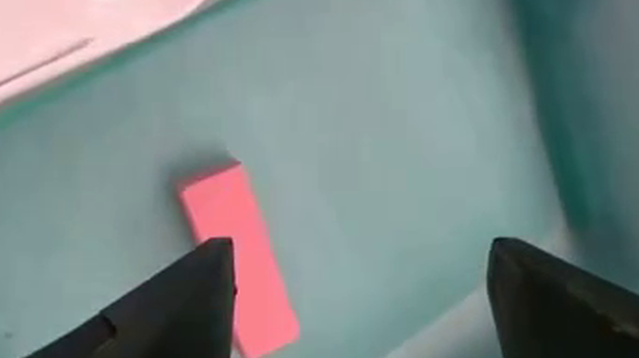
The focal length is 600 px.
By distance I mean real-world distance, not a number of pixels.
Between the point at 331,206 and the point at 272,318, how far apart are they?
5.0cm

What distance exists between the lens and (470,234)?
27.9 centimetres

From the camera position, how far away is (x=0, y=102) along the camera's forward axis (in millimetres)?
125

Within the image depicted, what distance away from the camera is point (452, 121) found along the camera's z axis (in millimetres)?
263

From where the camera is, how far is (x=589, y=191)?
275 mm

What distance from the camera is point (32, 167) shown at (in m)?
0.200

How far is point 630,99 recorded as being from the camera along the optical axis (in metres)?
0.228

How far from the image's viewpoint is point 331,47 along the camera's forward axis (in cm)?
23.4

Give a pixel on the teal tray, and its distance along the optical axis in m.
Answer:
[485, 76], 0.265 m

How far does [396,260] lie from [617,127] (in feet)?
0.341

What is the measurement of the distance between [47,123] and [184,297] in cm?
14.2

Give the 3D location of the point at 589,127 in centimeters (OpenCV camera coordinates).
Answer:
(11.3, -2.2, 25.6)

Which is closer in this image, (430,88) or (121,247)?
(121,247)

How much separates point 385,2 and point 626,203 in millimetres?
131

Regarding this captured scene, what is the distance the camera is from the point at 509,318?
0.309 ft

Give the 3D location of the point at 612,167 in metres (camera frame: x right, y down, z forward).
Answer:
(0.121, -0.005, 0.255)

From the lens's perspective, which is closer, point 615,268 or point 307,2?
point 307,2

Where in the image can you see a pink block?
[244, 277]

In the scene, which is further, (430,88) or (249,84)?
(430,88)
